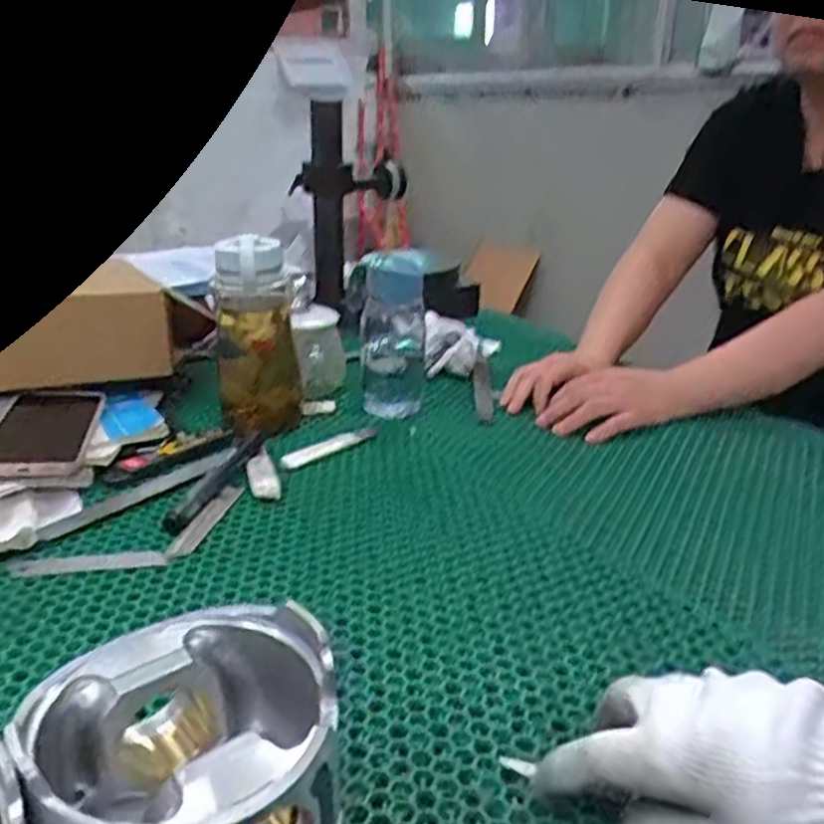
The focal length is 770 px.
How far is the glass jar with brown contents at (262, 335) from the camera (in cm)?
68.8
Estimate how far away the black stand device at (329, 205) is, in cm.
99.9
